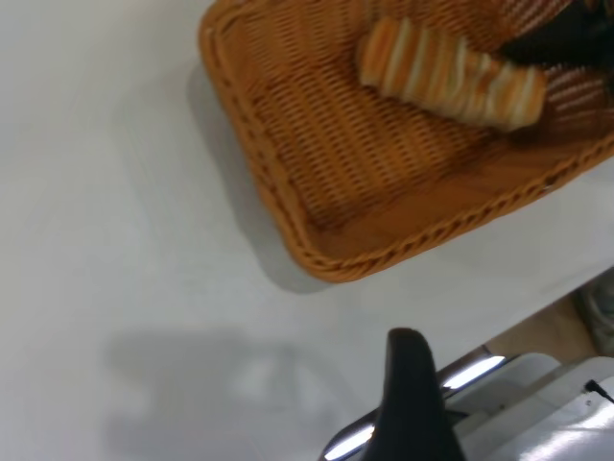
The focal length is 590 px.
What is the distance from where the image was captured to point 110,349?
41.5 centimetres

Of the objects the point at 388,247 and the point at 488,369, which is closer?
the point at 388,247

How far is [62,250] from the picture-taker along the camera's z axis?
1.376 feet

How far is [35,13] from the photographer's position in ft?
1.448

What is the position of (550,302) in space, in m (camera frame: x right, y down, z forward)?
(0.195, 0.053, 0.490)

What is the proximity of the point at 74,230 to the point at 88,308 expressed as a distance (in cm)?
5.7

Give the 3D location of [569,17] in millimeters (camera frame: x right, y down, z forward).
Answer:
(187, -161, 435)

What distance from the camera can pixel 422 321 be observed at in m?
0.464

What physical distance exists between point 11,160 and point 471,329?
367 mm

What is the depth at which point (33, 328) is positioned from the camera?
1.337ft

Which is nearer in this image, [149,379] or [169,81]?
[149,379]

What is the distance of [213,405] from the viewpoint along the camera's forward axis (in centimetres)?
42.2

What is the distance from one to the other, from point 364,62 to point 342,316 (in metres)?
0.194

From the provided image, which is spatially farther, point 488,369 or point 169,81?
point 488,369

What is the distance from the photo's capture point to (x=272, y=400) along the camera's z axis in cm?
43.1

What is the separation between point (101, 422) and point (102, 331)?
0.200 ft

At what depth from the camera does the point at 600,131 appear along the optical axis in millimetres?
437

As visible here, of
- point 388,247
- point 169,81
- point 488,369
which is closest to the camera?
point 388,247

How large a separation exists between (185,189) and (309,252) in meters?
0.133

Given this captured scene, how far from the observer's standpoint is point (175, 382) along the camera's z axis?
1.378 ft

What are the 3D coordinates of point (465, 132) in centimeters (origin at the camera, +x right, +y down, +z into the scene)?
(12.4, -8.7, 48.3)

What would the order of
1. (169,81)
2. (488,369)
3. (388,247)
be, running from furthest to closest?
(488,369) → (169,81) → (388,247)

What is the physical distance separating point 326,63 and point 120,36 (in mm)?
159
